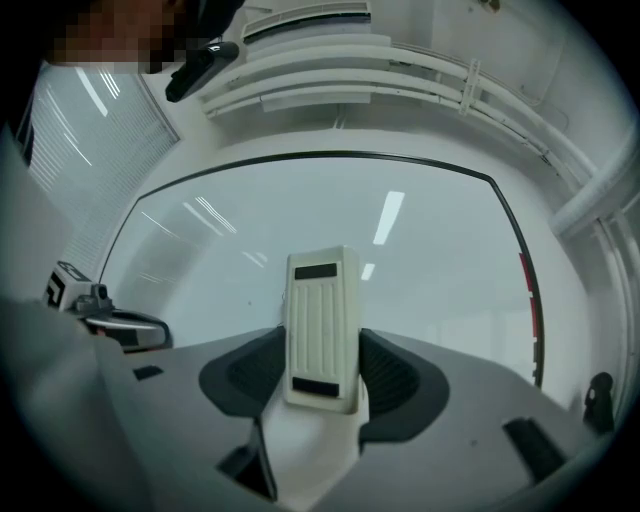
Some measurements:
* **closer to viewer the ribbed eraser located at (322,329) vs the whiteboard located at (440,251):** the ribbed eraser
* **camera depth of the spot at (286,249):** 176 millimeters
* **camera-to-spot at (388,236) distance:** 168 millimeters
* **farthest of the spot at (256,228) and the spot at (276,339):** the spot at (256,228)
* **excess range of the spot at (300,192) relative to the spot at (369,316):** 88 millimeters
